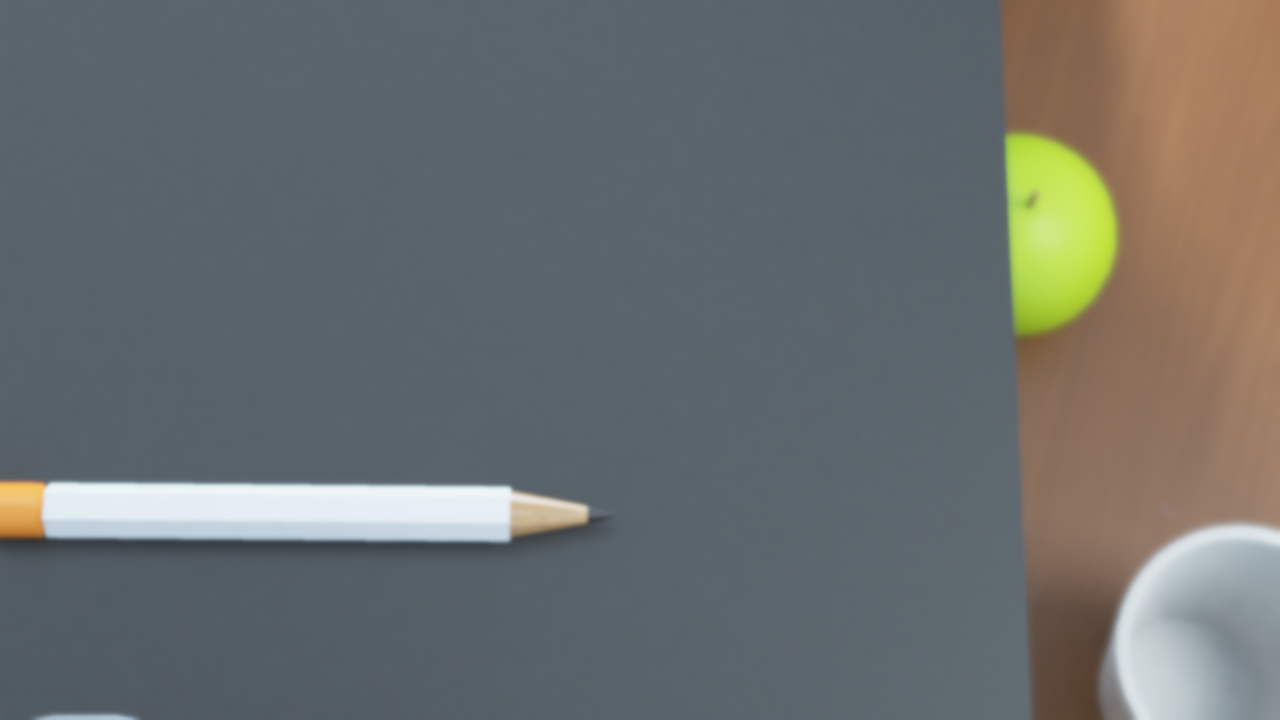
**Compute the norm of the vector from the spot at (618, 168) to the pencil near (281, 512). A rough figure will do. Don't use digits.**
Three inches

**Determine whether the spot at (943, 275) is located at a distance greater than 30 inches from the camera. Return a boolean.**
False

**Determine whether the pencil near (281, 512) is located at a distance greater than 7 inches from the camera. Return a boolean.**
True

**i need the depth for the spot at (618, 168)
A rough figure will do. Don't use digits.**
Fifteen inches

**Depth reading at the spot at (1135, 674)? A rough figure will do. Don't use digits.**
Thirty inches

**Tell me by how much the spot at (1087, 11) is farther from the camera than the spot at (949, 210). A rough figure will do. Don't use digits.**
Seventeen inches

